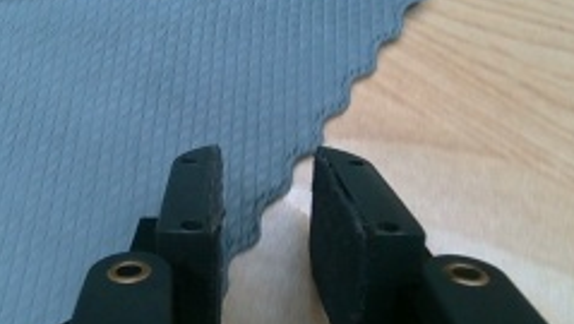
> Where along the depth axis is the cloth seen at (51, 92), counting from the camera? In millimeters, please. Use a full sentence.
Relative to the camera, the cloth seen at (51, 92) sits at a depth of 127mm.
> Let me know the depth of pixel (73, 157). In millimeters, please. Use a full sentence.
The z-distance from the camera to pixel (73, 157) is 118mm.
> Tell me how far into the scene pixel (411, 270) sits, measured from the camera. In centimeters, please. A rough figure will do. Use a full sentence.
The z-distance from the camera to pixel (411, 270) is 7cm.
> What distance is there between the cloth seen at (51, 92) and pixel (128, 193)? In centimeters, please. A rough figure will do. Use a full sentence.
Pixel (128, 193) lies at a distance from the cloth seen at (51, 92) of about 4cm.
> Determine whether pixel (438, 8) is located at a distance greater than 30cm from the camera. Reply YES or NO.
NO
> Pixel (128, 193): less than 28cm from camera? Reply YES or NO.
YES
